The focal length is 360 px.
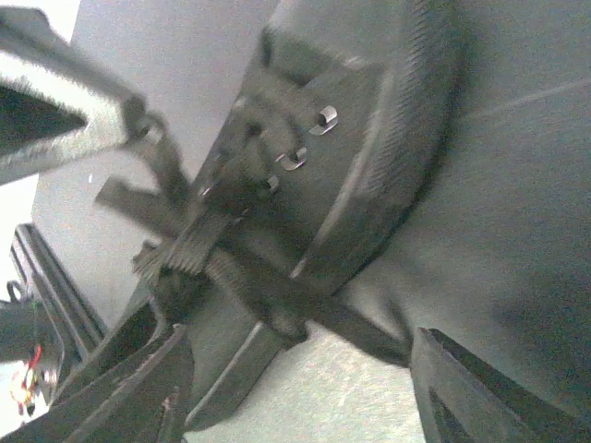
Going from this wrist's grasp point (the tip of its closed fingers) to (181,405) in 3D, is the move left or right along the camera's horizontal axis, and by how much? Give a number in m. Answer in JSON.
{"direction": "left", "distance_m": 0.031}

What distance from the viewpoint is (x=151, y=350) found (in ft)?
0.26

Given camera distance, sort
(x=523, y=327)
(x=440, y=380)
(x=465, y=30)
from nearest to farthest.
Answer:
1. (x=440, y=380)
2. (x=523, y=327)
3. (x=465, y=30)

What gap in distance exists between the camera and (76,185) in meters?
0.44

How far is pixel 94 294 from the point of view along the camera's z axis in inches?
13.60

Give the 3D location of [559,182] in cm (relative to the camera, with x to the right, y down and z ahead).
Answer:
(8.0, -1.2, 10.6)

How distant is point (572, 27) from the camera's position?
11.0 centimetres

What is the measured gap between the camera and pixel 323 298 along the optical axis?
0.12 m

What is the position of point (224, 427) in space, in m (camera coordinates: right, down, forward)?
(-0.036, 0.110, 0.193)

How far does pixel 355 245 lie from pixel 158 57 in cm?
28.0

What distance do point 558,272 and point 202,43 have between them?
0.26 m

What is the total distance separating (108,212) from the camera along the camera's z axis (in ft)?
1.14

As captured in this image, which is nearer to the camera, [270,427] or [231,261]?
[231,261]

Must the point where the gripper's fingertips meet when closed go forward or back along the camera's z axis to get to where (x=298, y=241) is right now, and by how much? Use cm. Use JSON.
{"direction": "forward", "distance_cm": 3.6}

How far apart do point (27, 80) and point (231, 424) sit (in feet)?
0.59

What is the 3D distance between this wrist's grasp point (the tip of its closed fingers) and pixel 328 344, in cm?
6.4

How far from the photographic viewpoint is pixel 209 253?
0.11 meters

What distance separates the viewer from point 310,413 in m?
0.16

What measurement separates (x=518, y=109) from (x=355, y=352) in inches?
4.14

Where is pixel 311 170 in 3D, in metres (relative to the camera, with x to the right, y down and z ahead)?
(0.007, -0.018, 0.127)

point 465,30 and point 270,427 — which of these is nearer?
point 465,30

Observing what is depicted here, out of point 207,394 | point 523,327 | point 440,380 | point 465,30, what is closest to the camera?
point 440,380

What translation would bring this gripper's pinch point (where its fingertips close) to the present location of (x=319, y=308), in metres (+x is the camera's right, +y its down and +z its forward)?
(0.006, -0.005, 0.023)

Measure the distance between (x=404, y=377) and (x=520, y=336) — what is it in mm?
42

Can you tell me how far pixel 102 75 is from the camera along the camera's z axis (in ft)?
0.42

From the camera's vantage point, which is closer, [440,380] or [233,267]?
[440,380]

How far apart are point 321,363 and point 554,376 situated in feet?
0.28
